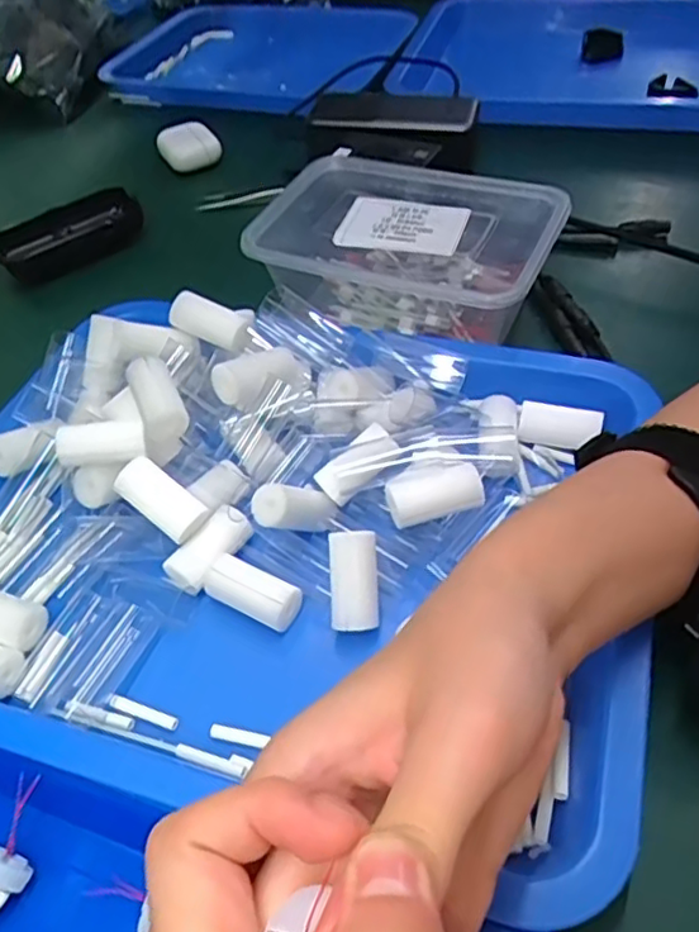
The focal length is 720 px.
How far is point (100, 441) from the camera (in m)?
0.33
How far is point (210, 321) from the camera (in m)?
0.38
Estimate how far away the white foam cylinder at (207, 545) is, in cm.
32.7
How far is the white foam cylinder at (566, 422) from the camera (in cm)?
37.0
